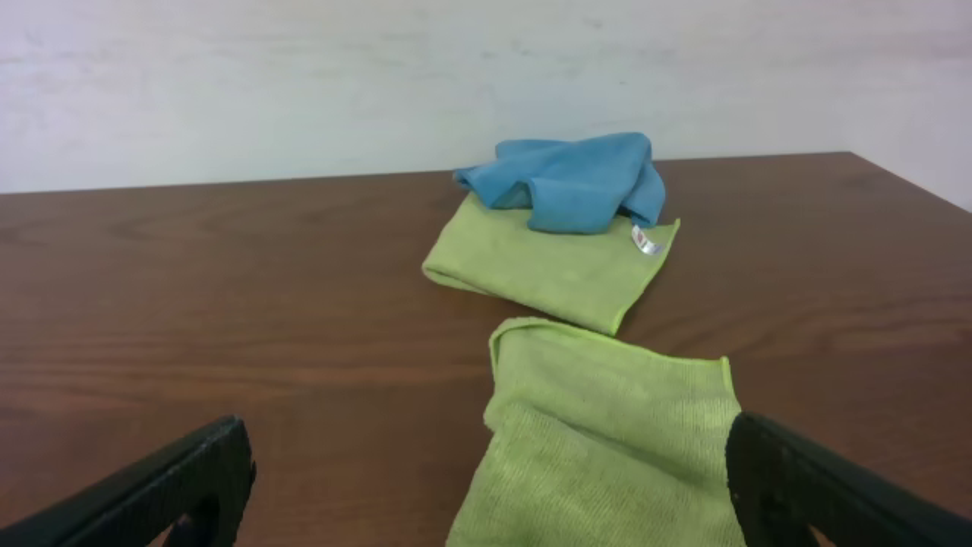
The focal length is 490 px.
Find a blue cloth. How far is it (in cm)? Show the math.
Pixel: (570, 180)
Edges: (474, 192), (662, 179)
Apparent span = √((662 − 474)² + (192 − 179)²) = 188 px
True span ≈ 19.3 cm
Depth = focal length × true span ÷ apparent span = 490 × 19.3 ÷ 188 = 50.3 cm
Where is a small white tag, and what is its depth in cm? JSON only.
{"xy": [646, 240], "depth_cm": 45.3}
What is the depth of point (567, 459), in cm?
23.2
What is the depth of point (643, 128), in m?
0.61
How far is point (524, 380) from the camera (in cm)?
28.2
